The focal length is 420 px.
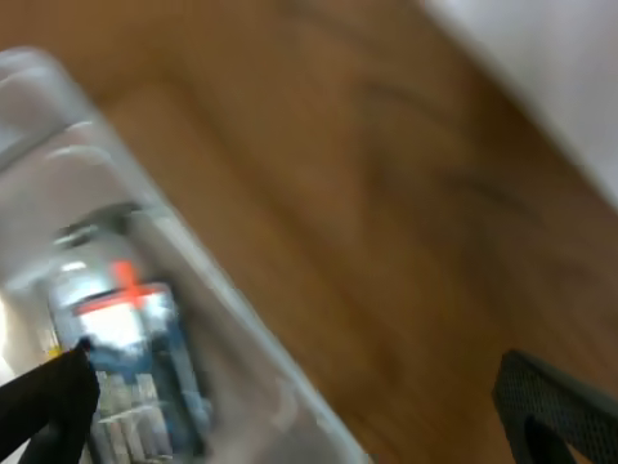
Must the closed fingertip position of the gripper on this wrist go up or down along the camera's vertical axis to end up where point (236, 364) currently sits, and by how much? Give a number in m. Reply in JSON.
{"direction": "down", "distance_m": 0.069}

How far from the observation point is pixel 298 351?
336 millimetres

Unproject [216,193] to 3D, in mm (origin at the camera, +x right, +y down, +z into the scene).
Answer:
(-72, -30, 322)

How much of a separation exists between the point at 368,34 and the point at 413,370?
28.3 centimetres

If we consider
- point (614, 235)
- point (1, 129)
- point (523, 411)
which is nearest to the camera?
point (523, 411)

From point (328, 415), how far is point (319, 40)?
30.5cm

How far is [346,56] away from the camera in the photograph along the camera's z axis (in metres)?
0.342

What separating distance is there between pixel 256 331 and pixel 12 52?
276 mm

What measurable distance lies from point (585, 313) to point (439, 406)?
161 mm

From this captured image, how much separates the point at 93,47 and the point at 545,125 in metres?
0.377

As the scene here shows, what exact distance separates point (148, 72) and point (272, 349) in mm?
235

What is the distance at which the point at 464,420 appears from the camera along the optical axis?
14.41 inches

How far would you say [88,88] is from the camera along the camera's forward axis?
30.3 centimetres

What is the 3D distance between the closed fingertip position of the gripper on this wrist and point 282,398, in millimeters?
259

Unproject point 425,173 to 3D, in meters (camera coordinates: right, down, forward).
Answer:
(0.098, -0.050, 0.356)

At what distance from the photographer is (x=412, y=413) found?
1.170 ft

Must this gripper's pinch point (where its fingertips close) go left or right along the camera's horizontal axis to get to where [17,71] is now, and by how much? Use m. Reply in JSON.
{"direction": "left", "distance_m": 0.144}

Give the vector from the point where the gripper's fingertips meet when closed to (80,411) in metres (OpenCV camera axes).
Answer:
(-0.046, 0.005, -0.006)

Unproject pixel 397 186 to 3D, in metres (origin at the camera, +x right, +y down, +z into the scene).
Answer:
(0.073, -0.038, 0.352)

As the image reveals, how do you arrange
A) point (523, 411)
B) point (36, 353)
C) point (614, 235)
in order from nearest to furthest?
point (523, 411) → point (36, 353) → point (614, 235)

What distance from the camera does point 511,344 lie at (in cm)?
37.5

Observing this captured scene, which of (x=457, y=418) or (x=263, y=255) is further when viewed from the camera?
(x=457, y=418)

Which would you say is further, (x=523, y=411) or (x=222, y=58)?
(x=222, y=58)

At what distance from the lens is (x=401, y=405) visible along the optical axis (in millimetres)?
355

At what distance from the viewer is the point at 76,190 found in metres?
0.301

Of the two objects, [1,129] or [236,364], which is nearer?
[1,129]

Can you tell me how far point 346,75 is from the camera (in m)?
0.342
